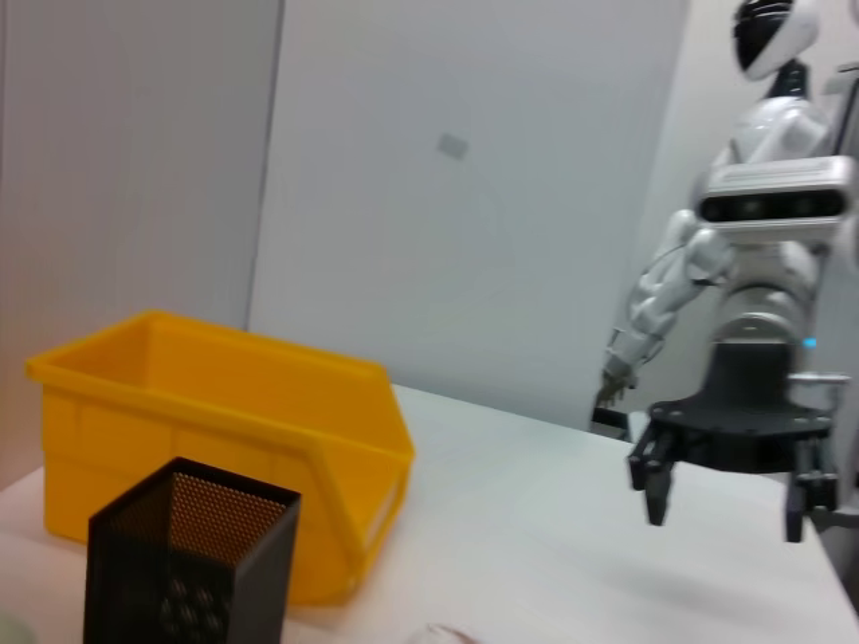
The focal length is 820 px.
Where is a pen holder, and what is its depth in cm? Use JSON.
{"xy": [189, 556], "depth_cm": 35.2}
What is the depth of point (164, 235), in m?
0.71
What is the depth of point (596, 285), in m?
0.87
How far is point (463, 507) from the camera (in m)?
0.66
